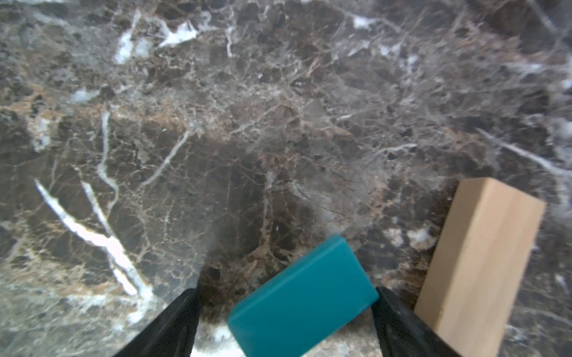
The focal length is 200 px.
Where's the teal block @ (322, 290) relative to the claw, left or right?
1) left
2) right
2) right
